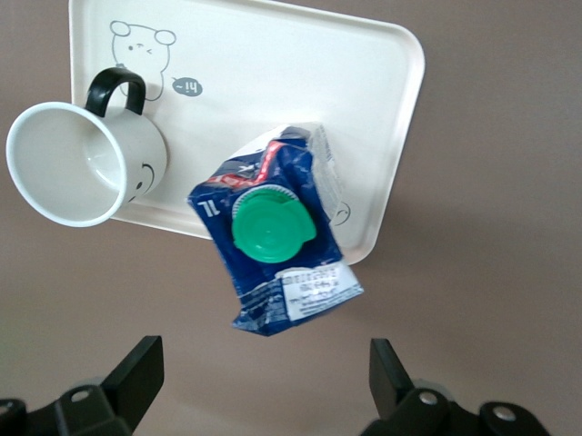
**If you measured the cup at pixel <79, 163> with a tape, what would you get along its longest side (cm)? A rough figure will do.**
Around 12cm.

**For my lab report, what is the width of the cup at pixel <79, 163> (cm)? A rough figure will do.**
Around 8cm.

**How far is the tray at pixel <231, 68> from where the picture was taken (cm)? A rough figure will do.**
Around 31cm.

